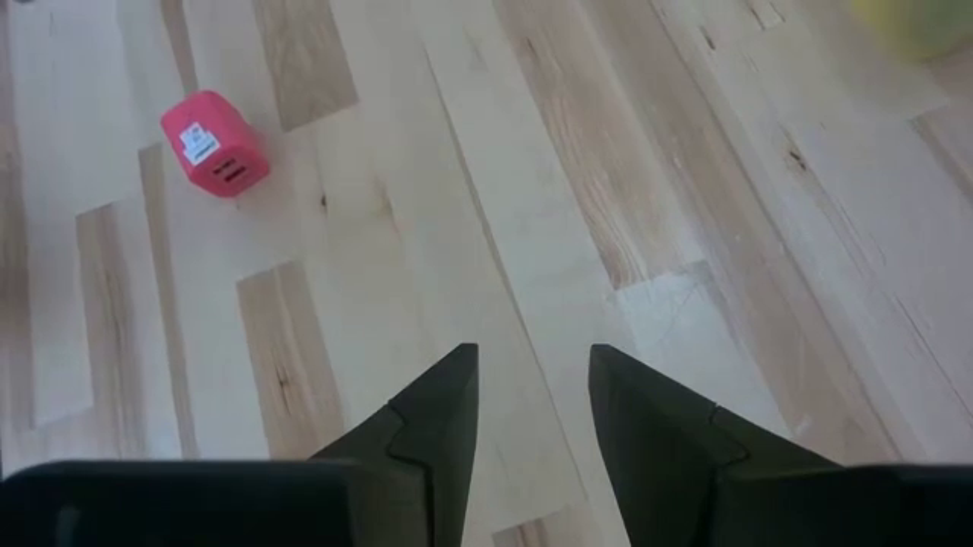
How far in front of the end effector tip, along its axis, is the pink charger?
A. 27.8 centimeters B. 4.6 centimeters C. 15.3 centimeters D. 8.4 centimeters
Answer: C
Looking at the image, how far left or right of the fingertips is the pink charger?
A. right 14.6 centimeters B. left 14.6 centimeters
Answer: B
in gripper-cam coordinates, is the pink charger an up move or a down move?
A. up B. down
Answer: A
